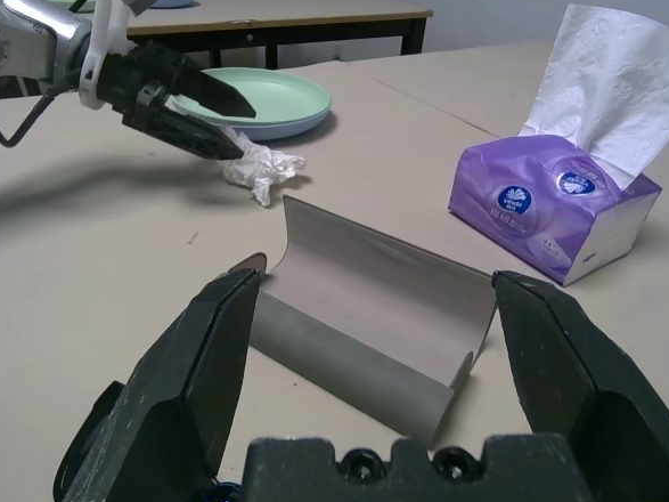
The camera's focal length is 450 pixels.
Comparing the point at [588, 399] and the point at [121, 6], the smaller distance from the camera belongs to the point at [588, 399].
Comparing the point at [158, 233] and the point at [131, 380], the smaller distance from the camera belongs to the point at [131, 380].
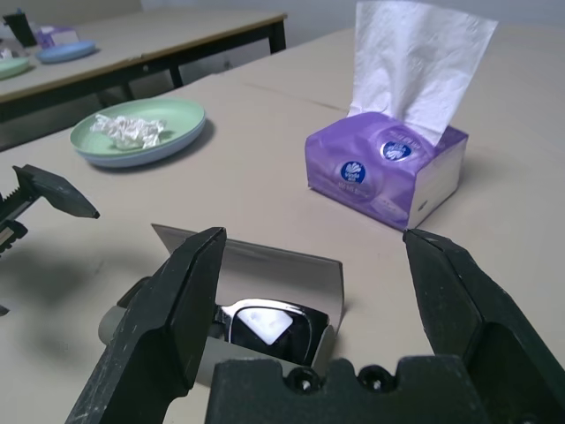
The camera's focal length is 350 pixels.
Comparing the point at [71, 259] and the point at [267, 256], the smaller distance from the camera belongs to the point at [267, 256].
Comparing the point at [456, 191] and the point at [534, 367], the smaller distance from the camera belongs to the point at [534, 367].
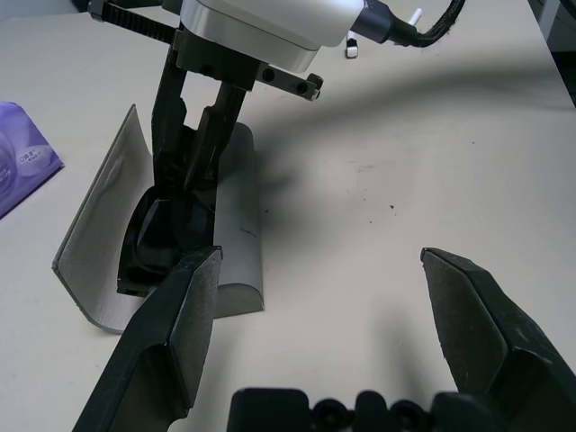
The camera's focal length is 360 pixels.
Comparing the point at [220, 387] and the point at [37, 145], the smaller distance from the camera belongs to the point at [220, 387].
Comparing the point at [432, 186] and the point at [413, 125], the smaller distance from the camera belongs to the point at [432, 186].
